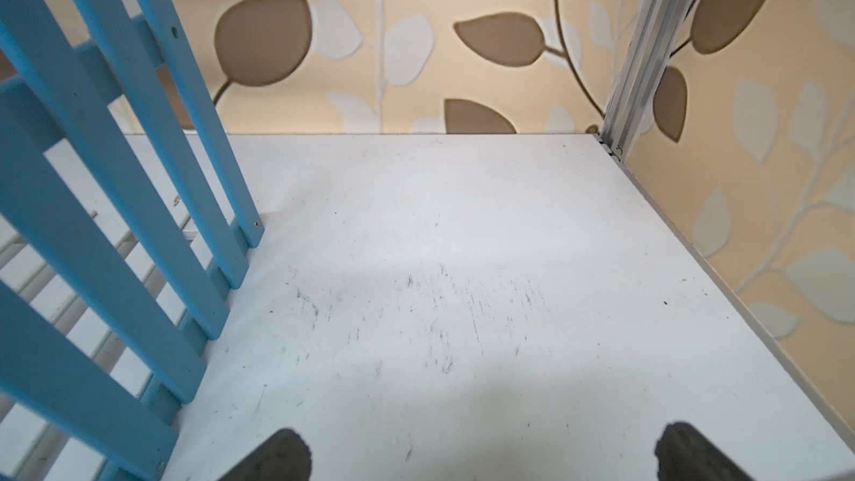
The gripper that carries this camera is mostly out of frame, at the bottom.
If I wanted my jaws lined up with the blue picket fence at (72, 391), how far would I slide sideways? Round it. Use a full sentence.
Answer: To line the gripper up with the blue picket fence at (72, 391), it needs to move 0.15 meters left.
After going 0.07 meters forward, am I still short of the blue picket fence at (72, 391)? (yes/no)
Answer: No.
